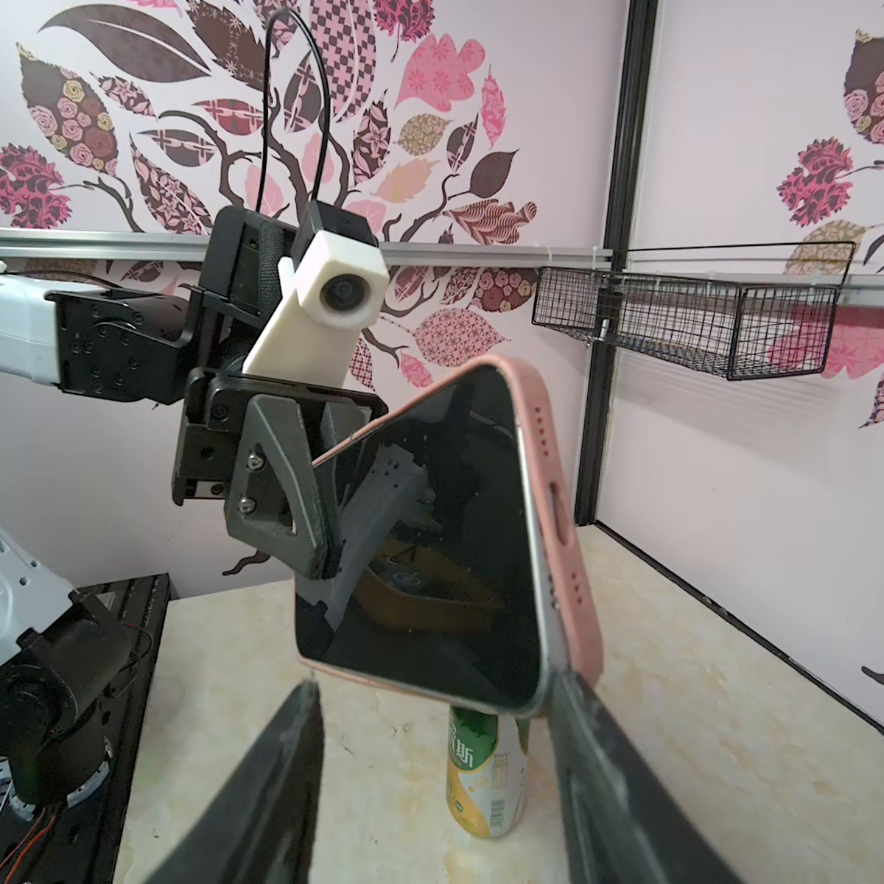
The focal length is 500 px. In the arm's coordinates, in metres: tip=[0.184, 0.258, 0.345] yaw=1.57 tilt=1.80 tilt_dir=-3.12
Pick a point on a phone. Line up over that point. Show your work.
Phone: pixel (453, 612)
Going straight down, the gripper lands: below the picture
Offset right in the picture ≈ 0.005 m
Offset up in the picture ≈ 0.023 m
Picture right, in the arm's axes = (cos(yaw), sin(yaw)) = (cos(1.57), sin(1.57)) = (0.001, 1.000)
Picture up, in the arm's axes = (-sin(yaw), cos(yaw)) = (-1.000, 0.001)
Move = offset right * picture right + offset up * picture up = 0.005 * (0.001, 1.000) + 0.023 * (-1.000, 0.001) = (-0.023, 0.005) m
Goal = tip + move = (0.184, 0.258) + (-0.023, 0.005) = (0.161, 0.263) m
Length of the move = sqrt((-0.023)^2 + 0.005^2) = 0.024 m
Lined up before the move (within 0.02 m)? 0.024 >= 0.02, so no
